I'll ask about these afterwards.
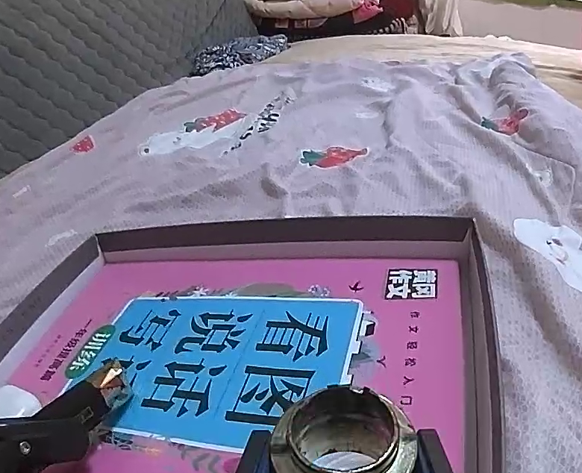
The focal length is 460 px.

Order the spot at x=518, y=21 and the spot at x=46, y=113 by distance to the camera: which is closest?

spot at x=46, y=113

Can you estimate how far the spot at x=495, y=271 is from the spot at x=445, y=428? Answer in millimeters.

139

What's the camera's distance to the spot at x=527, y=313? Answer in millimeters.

239

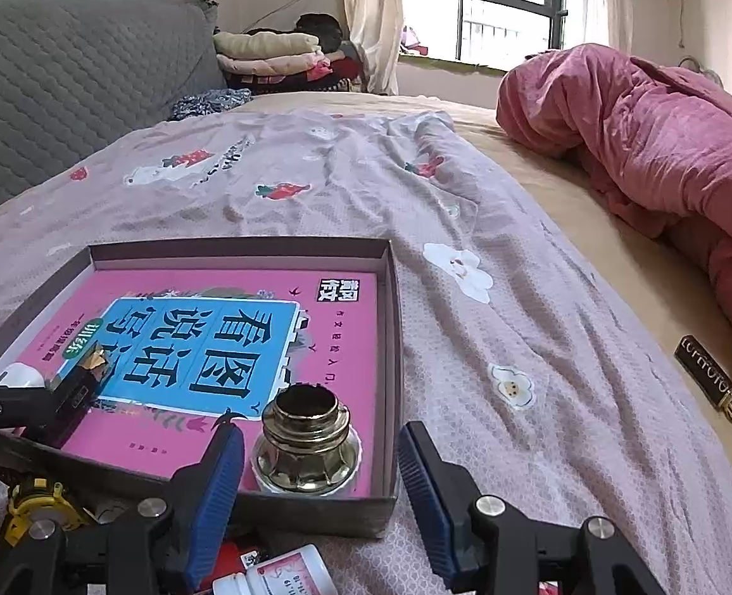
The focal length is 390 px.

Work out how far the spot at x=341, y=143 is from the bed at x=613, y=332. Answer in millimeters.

518

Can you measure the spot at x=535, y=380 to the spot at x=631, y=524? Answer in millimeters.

118

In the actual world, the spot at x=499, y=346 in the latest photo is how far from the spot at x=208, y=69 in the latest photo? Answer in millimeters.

1776

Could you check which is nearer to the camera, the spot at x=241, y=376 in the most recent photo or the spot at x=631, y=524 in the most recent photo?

spot at x=631, y=524 in the most recent photo

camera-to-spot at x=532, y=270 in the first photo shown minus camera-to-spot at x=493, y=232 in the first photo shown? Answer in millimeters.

-50

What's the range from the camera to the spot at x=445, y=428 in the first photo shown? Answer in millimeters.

175

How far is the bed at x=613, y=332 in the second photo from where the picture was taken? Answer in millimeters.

288

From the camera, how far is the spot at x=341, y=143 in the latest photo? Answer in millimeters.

633

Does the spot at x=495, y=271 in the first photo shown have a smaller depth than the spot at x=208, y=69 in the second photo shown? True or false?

true

